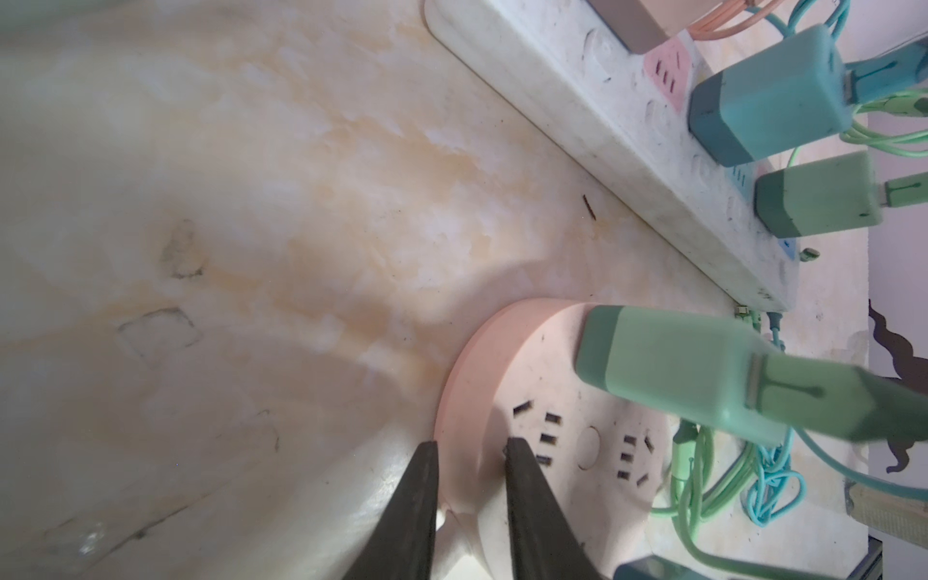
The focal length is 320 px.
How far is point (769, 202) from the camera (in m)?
0.191
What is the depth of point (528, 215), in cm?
14.2
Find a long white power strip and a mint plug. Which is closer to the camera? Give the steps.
Long white power strip: at (577, 100), depth: about 12.3 cm
Mint plug: at (819, 195), depth: about 17.5 cm
Depths: 12.3 < 17.5
Closer to the camera: long white power strip
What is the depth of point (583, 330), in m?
0.116
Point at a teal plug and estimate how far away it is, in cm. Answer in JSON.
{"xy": [767, 94], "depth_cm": 13.2}
